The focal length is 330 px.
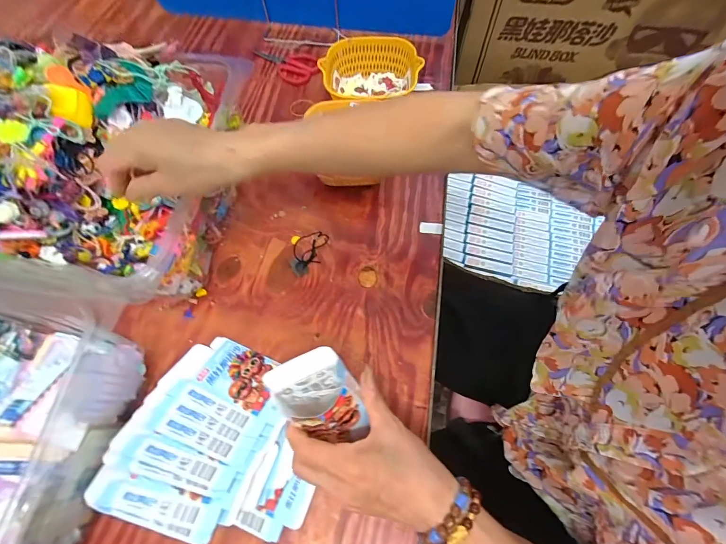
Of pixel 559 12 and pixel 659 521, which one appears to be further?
pixel 559 12

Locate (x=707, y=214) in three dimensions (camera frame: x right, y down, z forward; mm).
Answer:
(201, -33, 192)

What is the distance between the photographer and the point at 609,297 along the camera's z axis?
22.5 centimetres

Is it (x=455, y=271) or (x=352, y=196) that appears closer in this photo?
(x=352, y=196)

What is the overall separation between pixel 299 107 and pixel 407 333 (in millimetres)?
430

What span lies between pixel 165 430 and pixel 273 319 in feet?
0.522

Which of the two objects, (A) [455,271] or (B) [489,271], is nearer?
(A) [455,271]

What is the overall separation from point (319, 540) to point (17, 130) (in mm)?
520

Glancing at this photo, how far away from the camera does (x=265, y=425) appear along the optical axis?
13.56 inches

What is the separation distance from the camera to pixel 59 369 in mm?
342

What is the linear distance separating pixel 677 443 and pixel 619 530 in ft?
0.275

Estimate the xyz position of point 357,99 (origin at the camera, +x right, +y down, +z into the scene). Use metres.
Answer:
(-0.008, -0.252, 0.480)

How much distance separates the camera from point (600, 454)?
0.828 ft

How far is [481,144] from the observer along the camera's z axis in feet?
0.939

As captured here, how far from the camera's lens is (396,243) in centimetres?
46.6

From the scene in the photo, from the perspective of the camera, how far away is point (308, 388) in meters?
0.291

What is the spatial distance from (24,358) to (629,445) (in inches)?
22.34

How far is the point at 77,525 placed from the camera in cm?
31.8

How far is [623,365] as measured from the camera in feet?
0.814

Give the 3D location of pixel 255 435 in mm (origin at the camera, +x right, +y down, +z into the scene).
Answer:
(-110, 169, 339)

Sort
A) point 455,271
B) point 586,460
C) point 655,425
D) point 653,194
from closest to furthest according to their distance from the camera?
point 653,194 < point 655,425 < point 586,460 < point 455,271

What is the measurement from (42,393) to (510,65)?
95.3 centimetres

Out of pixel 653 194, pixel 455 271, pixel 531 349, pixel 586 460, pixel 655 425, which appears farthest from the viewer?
pixel 455 271
